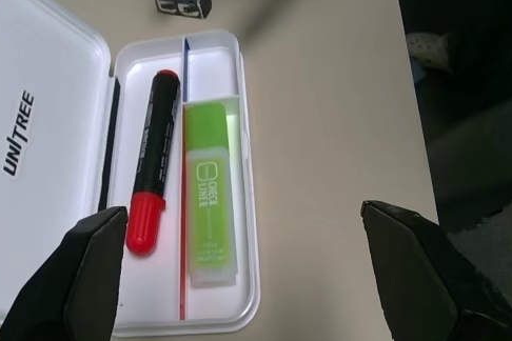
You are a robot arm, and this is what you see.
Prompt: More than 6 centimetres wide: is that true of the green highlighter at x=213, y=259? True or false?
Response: False

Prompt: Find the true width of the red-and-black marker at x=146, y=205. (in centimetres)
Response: That'd be about 1.8 centimetres.

